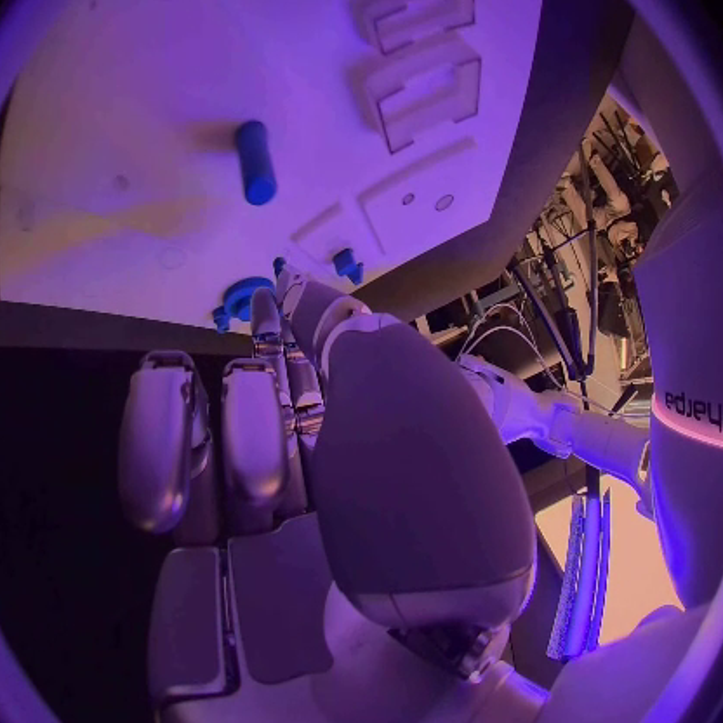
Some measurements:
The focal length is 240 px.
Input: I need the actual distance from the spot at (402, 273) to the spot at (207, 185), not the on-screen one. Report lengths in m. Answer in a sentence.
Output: They're about 0.306 meters apart.
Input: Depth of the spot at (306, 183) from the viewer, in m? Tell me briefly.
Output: 0.152 meters from the camera.
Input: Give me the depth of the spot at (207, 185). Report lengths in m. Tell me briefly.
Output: Close to 0.114 meters.
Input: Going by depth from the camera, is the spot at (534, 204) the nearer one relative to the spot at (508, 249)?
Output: Yes.
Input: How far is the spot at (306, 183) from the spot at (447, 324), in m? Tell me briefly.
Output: Roughly 1.622 meters in a straight line.
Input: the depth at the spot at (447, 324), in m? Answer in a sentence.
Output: Its depth is about 1.628 meters.
